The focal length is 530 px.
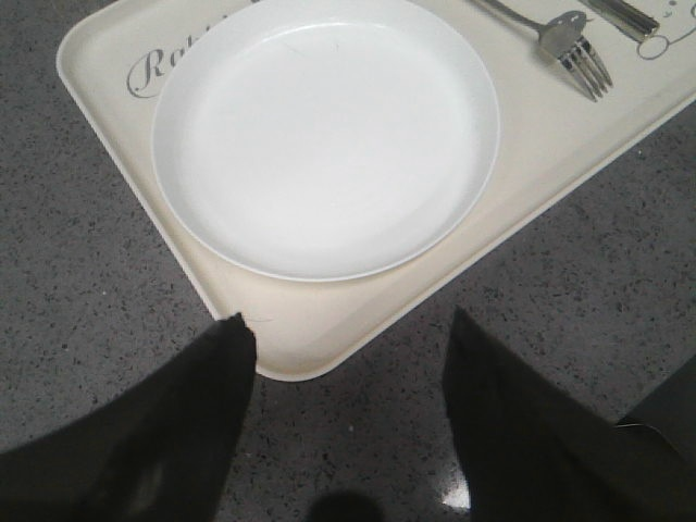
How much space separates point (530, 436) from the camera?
0.08 meters

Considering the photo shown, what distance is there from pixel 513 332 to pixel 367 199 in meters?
0.10

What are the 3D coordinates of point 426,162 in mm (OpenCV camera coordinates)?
(43, -41, 292)

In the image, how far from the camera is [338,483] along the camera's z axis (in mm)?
232

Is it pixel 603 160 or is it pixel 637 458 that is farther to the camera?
pixel 603 160

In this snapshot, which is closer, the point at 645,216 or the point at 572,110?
the point at 645,216

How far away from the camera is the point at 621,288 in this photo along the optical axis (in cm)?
26.0

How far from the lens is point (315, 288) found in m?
0.27

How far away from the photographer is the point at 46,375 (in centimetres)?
25.9

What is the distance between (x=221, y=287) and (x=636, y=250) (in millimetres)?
208

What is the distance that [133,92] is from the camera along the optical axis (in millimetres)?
323

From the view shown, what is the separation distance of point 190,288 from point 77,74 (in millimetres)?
160

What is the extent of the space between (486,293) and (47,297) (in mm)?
223

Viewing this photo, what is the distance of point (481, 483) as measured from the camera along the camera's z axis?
3.91 inches

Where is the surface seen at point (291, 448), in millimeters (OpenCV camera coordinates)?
(-25, 94, 238)

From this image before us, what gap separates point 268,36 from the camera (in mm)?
328

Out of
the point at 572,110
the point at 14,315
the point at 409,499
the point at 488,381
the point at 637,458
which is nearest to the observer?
the point at 637,458

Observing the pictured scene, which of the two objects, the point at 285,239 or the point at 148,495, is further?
the point at 285,239

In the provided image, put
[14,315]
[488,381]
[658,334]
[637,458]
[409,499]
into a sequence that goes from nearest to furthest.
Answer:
[637,458] → [488,381] → [409,499] → [658,334] → [14,315]

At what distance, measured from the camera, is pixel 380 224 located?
10.99 inches

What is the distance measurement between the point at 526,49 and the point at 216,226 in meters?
0.21

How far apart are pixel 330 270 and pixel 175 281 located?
0.263 ft

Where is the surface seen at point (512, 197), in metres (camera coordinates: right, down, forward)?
(0.086, -0.021, 0.282)
